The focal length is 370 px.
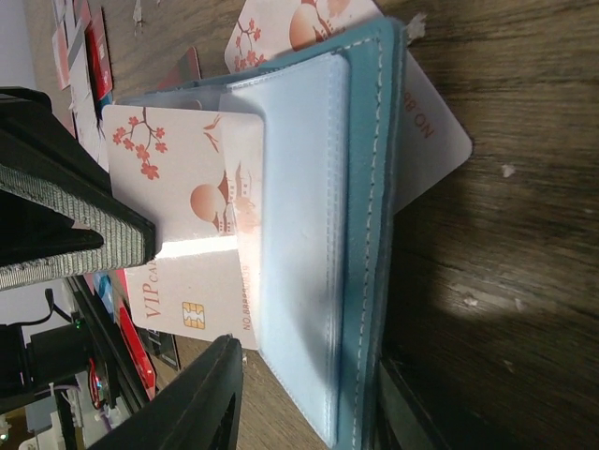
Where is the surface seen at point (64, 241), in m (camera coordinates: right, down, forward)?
(-0.086, 0.006, 0.134)

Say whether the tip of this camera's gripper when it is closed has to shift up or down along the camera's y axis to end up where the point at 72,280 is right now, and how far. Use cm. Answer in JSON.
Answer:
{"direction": "down", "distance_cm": 4.5}

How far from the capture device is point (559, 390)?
0.213 feet

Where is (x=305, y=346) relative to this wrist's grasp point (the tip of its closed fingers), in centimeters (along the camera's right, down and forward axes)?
(0.1, -0.1, 0.4)

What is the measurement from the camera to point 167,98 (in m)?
0.125

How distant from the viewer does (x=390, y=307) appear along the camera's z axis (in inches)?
3.62

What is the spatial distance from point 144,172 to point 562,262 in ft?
0.374

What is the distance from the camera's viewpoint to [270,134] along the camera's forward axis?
10.0 centimetres

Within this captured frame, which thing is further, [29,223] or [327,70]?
[29,223]

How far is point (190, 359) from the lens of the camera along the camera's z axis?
0.701ft

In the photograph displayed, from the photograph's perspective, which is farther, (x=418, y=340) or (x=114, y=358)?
(x=114, y=358)

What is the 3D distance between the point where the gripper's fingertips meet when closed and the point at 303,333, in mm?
6

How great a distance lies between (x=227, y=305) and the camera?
12.9 centimetres

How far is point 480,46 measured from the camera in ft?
0.217

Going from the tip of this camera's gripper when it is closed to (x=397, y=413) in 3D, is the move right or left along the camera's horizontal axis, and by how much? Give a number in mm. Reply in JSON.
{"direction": "right", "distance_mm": 18}

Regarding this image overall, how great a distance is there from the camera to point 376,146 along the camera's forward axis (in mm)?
70

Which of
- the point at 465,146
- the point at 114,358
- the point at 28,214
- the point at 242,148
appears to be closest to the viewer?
the point at 465,146

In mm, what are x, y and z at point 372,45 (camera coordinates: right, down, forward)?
(14, -33, 67)

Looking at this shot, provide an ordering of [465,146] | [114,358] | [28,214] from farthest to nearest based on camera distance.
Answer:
1. [114,358]
2. [28,214]
3. [465,146]

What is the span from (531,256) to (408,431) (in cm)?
3.9

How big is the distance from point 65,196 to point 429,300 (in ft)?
0.375

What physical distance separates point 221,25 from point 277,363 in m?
0.120

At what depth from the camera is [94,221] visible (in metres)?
0.121

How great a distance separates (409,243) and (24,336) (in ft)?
1.925

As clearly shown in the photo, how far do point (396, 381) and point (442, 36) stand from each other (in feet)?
0.224

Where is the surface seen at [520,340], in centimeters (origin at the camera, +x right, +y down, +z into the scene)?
(4.2, 2.2, 6.9)

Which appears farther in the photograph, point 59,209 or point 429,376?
point 59,209
